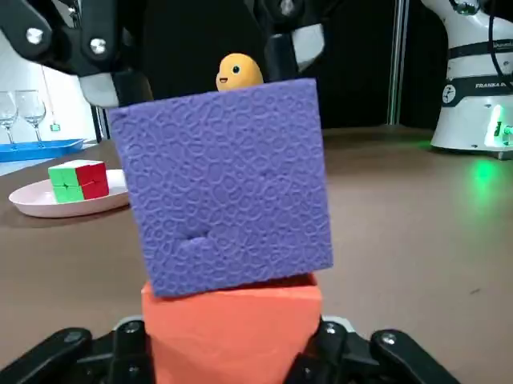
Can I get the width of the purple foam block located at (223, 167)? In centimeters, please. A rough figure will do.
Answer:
6 cm
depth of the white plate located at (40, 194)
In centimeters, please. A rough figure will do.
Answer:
44 cm
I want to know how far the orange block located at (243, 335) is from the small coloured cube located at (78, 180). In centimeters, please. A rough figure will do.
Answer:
38 cm
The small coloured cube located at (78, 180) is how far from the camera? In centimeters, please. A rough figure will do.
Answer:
40 cm
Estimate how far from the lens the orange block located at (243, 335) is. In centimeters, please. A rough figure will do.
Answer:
10 cm
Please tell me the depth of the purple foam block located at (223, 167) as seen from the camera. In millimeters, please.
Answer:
86 mm
